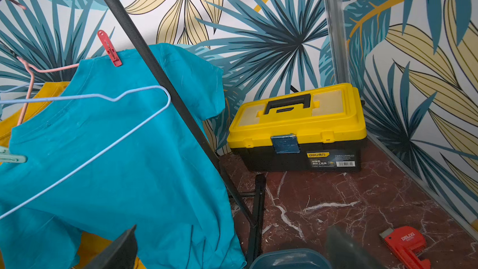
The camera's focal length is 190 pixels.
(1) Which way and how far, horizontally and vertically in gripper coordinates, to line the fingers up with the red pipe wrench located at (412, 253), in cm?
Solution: Right 32.0cm, then down 24.8cm.
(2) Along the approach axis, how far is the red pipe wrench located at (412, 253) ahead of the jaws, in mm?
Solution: 152mm.
